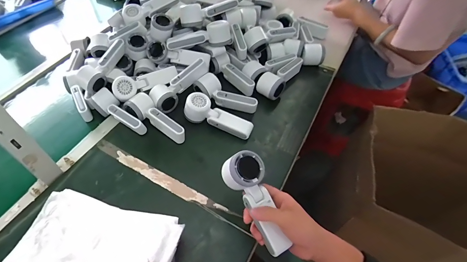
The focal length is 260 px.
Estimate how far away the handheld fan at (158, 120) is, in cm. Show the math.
Edges: (125, 102), (184, 140)
Actual span ≈ 16.6 cm
Span in the image = √((184 − 125)² + (140 − 102)²) = 70 px
Depth = focal length × actual span / span in the image = 260 × 16.6 / 70 = 61.7 cm
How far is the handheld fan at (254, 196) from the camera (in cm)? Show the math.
Edges: (233, 155), (291, 246)
Actual span ≈ 17.8 cm
Span in the image = √((291 − 233)² + (246 − 155)²) = 108 px
Depth = focal length × actual span / span in the image = 260 × 17.8 / 108 = 42.9 cm
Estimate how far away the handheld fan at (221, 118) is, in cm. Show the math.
Edges: (185, 103), (253, 126)
Actual span ≈ 16.9 cm
Span in the image = √((253 − 185)² + (126 − 103)²) = 72 px
Depth = focal length × actual span / span in the image = 260 × 16.9 / 72 = 61.0 cm
